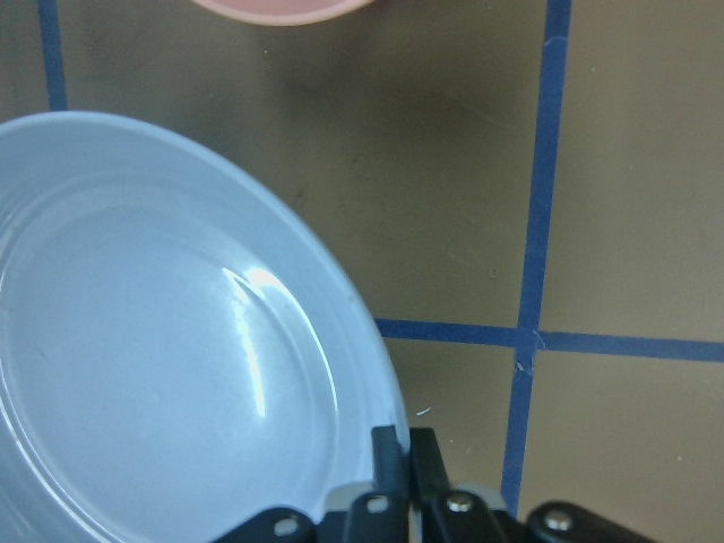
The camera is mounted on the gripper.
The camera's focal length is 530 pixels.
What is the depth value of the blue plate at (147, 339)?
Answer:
17.9 centimetres.
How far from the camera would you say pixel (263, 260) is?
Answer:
17.0 centimetres.
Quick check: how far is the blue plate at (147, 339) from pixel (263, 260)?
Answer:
5.0 centimetres.
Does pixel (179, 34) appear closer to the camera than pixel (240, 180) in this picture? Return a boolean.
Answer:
False
